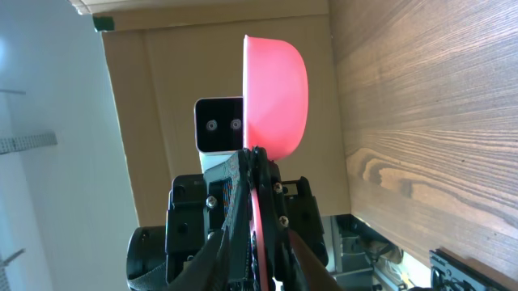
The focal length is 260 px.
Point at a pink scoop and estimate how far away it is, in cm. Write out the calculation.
Pixel: (273, 68)
Opposite edges: (275, 40), (275, 159)
Size in pixels = 159 - 40 = 119 px
Real size ≈ 6.3 cm
Distance from the camera = focal length * real size / size in pixels = 260 * 6.3 / 119 = 13.8 cm
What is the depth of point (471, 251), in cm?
43.7
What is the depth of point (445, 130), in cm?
45.4
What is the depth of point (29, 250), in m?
2.507
